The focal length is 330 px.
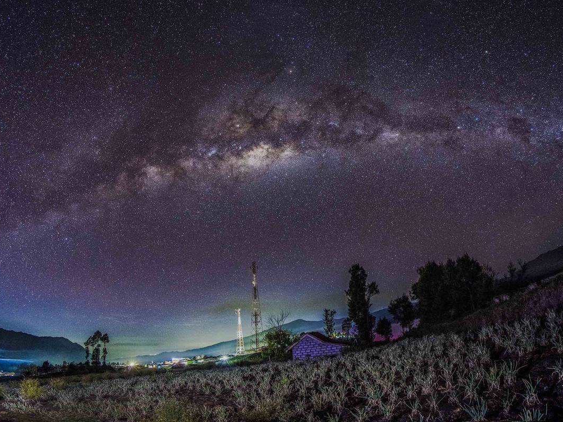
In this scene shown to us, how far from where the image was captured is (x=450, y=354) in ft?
33.7

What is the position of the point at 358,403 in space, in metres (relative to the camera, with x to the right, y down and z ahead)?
(2.20, 5.57, 9.59)

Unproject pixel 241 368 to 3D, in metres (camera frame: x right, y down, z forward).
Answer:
(-3.12, 12.41, 25.95)

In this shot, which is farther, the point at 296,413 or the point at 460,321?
the point at 460,321

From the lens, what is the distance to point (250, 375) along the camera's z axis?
18516mm

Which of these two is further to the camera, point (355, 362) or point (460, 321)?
point (460, 321)

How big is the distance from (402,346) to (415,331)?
2860 centimetres

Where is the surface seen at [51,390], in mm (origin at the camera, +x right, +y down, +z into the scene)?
(-14891, 11660, 21153)

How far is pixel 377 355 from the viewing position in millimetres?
15724

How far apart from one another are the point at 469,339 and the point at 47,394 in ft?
71.7

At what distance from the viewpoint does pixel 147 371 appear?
40.6 meters

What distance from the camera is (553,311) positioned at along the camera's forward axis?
404 inches

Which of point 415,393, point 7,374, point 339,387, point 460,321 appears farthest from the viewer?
point 7,374

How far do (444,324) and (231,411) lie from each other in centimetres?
3310

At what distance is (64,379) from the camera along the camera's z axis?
34.4 metres

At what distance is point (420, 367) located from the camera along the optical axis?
418 inches

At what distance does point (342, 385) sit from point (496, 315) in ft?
40.4

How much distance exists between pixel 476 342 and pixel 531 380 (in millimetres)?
4303

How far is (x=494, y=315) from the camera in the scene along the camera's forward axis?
19.1 metres

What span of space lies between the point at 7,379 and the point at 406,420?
183 ft

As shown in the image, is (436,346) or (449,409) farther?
(436,346)

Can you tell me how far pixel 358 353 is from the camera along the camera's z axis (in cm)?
1888

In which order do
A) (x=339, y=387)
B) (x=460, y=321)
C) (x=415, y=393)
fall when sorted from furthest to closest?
(x=460, y=321) > (x=339, y=387) > (x=415, y=393)
